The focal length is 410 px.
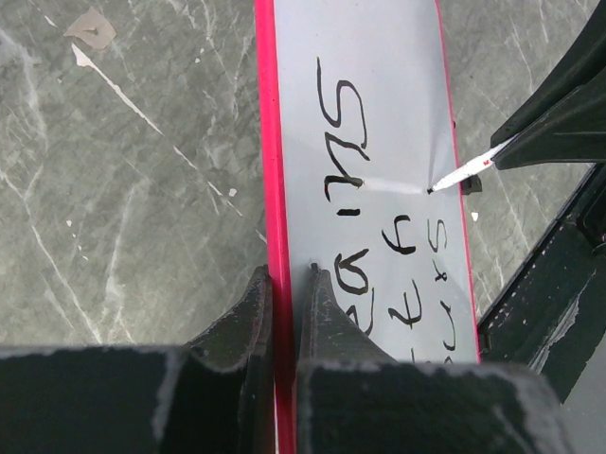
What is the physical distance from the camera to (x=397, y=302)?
214 mm

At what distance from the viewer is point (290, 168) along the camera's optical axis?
0.467 feet

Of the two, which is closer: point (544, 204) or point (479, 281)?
point (479, 281)

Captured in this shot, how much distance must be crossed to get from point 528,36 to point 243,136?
14.22 inches

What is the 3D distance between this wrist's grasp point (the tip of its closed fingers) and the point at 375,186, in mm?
79

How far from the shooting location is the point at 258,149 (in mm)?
362

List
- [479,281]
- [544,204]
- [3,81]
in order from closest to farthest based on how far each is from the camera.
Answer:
[3,81] < [479,281] < [544,204]

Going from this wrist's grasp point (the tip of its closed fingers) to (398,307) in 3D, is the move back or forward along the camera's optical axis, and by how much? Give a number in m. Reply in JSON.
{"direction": "forward", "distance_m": 0.066}

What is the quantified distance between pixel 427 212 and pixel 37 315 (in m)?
0.292

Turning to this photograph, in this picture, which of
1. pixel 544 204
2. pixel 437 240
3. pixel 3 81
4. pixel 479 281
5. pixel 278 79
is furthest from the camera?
pixel 544 204

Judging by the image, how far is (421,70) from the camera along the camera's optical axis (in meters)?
0.321

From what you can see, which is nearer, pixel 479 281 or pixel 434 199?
pixel 434 199

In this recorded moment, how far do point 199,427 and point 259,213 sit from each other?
1.031ft

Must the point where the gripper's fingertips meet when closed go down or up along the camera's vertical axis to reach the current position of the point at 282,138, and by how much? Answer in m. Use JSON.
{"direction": "up", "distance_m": 0.049}

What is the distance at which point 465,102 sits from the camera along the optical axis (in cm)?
42.9

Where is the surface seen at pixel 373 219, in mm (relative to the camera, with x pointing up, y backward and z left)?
(3, -199, -35)

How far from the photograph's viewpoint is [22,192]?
0.311 m

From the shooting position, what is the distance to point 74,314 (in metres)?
0.308

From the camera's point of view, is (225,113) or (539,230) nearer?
(225,113)

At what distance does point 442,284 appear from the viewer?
294 millimetres

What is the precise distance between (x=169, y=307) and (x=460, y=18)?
422 mm

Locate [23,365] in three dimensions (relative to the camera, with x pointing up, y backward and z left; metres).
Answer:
(-0.012, -0.035, 0.024)

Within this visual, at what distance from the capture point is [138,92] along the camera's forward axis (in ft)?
1.124

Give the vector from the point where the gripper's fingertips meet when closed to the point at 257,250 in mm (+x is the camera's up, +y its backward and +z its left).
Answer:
(-1, -201, 37)

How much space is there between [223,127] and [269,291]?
0.885ft

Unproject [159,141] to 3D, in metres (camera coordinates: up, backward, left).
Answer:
(0.071, -0.341, 0.118)

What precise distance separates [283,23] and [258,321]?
0.115 m
